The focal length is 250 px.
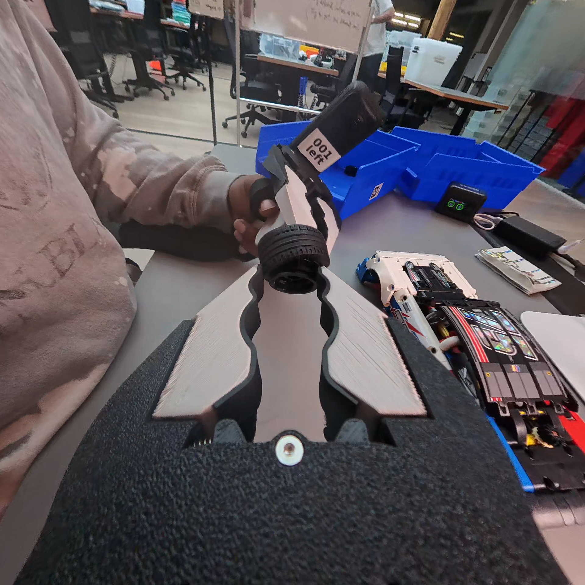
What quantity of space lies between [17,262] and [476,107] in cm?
379.0

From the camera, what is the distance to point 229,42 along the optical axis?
2373mm

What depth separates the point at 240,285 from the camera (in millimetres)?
113

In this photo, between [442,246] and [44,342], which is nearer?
[44,342]

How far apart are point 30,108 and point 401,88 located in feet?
13.10

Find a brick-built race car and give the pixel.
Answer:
[459,332]

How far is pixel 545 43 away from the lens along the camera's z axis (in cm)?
363.5

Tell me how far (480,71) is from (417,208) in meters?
6.31

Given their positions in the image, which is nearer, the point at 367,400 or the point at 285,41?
the point at 367,400

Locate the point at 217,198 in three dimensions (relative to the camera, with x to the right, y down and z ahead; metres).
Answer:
(-0.087, -0.109, 0.285)

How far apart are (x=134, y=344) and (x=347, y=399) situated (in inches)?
9.07

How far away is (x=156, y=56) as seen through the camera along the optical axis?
3.37 m

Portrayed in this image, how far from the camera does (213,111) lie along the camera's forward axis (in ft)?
6.88

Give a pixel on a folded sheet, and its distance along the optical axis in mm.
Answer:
(519,269), 408 mm

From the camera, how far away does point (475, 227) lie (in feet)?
1.70

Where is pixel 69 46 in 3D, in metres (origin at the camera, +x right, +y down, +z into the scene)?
(-2.021, -2.231, 2.226)

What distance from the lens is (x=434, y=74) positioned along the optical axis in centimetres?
343.4

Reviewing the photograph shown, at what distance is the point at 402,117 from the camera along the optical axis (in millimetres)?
2893

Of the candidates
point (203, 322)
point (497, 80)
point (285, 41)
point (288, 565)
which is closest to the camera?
point (288, 565)
